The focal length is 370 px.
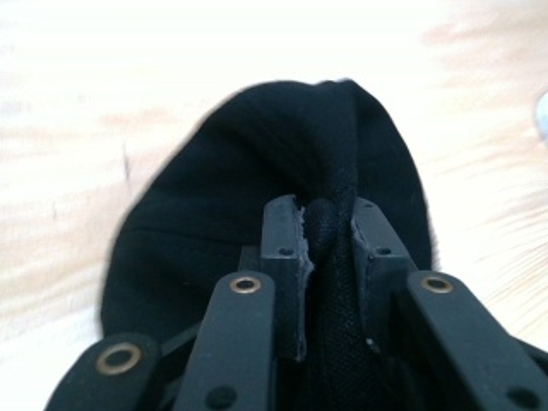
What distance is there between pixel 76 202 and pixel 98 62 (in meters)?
0.132

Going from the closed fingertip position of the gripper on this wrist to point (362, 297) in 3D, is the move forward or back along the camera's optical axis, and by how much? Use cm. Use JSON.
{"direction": "back", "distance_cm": 2.6}

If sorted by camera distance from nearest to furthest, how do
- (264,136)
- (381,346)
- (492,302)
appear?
(381,346) → (264,136) → (492,302)

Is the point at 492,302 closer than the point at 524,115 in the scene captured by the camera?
Yes

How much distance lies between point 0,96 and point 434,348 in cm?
30.9

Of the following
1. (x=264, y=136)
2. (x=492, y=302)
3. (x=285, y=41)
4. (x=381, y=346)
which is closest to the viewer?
(x=381, y=346)

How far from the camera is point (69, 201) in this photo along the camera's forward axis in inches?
8.54

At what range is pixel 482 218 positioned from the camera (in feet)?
0.799

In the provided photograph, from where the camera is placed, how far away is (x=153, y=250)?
17.0 centimetres

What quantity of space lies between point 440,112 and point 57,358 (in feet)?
1.007

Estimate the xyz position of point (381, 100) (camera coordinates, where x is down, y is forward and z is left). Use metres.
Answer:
(-0.086, 0.301, -0.087)

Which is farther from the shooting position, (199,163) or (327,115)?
(199,163)

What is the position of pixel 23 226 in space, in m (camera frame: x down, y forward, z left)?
(0.012, 0.205, 0.138)

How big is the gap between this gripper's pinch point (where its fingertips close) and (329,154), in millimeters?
27

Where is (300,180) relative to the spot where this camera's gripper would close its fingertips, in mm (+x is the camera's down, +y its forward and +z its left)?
(-12, 32, 1)

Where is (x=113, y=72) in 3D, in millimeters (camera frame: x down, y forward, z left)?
(-101, 284, 122)

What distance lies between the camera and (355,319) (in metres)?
0.086

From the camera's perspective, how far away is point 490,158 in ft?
0.906

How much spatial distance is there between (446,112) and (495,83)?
0.253 feet

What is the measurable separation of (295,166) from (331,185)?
0.031 metres

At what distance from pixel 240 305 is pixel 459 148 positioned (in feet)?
0.868

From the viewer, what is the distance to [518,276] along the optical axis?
221 mm

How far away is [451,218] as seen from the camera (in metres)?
0.241

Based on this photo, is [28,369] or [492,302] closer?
[28,369]

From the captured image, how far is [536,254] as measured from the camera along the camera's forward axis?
23.2cm

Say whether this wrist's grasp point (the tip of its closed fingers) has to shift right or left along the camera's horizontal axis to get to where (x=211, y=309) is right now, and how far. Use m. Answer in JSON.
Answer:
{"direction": "left", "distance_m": 0.023}

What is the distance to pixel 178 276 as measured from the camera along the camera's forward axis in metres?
0.163
